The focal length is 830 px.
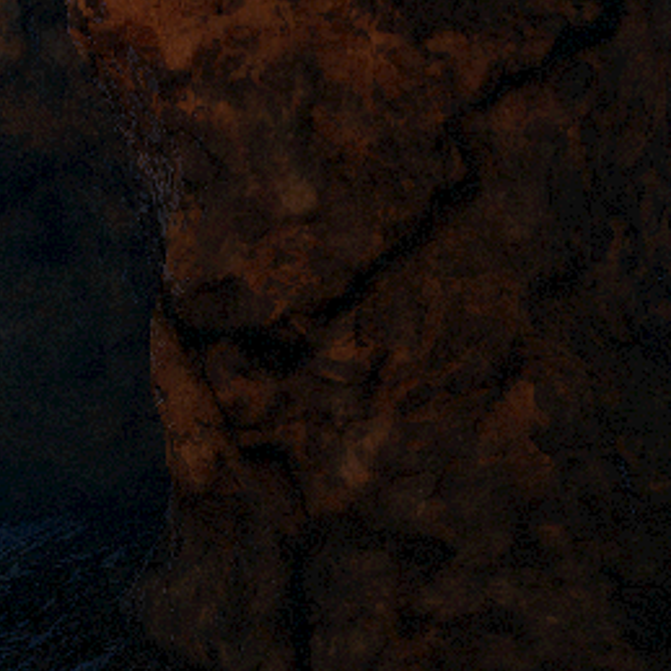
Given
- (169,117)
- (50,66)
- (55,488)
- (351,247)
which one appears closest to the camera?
(351,247)

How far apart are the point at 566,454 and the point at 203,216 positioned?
4.39 ft

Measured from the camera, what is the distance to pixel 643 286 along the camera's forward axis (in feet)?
11.8

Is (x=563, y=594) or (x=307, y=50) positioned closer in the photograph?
(x=563, y=594)

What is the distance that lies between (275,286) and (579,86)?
1263mm

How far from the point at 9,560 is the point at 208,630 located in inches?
79.8

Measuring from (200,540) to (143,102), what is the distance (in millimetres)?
1591

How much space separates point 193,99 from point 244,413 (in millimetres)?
1011

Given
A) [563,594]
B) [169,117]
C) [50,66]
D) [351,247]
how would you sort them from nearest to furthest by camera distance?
[563,594], [351,247], [169,117], [50,66]

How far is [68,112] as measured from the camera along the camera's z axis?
5085 millimetres

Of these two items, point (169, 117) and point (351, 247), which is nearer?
point (351, 247)

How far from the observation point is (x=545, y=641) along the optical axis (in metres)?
2.31

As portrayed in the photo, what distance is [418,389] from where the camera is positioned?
2497 mm

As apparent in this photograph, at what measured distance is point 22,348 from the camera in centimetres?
553

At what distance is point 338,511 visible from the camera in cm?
258

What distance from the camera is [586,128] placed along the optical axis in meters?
3.18

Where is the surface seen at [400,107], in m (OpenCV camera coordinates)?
(0.17, -0.66, 2.73)

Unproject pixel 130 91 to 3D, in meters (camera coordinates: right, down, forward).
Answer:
(-0.72, -0.82, 2.99)

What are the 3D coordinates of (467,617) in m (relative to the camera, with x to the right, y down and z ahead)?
(0.37, 0.82, 2.37)

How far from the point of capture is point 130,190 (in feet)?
17.0

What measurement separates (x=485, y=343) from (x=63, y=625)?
88.5 inches

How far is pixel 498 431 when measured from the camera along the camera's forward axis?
248 centimetres

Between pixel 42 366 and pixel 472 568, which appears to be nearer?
pixel 472 568
